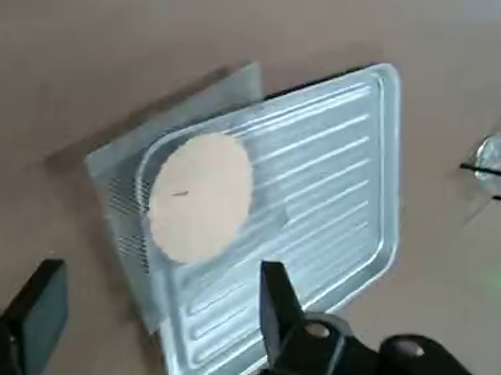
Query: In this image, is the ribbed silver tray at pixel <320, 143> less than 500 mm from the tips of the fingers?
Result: Yes
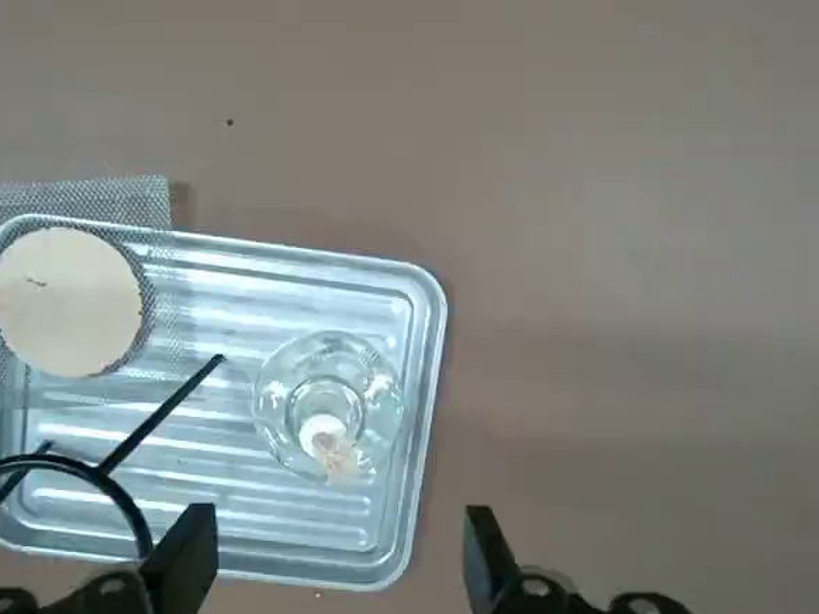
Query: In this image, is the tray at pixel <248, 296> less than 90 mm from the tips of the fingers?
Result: No
